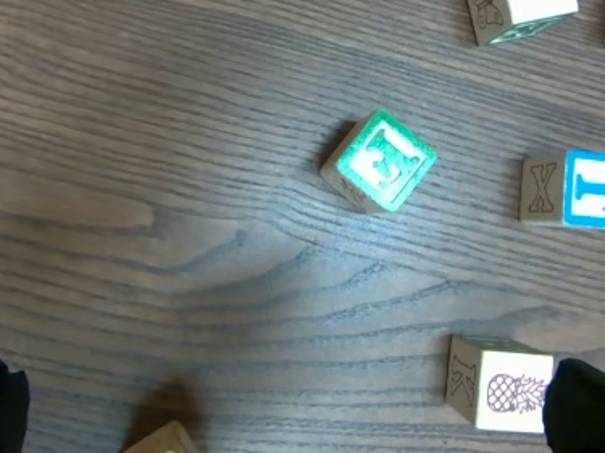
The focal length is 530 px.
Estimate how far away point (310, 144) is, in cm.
23.1
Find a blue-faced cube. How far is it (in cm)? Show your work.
Location: (576, 182)
Edge pixels: (575, 227), (580, 149)
Size in the image = √((580 - 575)² + (227 - 149)²) = 78 px
True size ≈ 3.1 cm
Depth = focal length · true size / size in the image = 530 · 3.1 / 78 = 21.1 cm
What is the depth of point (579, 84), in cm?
24.5
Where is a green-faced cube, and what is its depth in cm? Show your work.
Location: (379, 163)
Edge pixels: (345, 137), (412, 190)
Size in the image = √((412 - 345)² + (190 - 137)²) = 85 px
True size ≈ 3.3 cm
Depth = focal length · true size / size in the image = 530 · 3.3 / 85 = 20.6 cm
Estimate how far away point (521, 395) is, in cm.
20.5
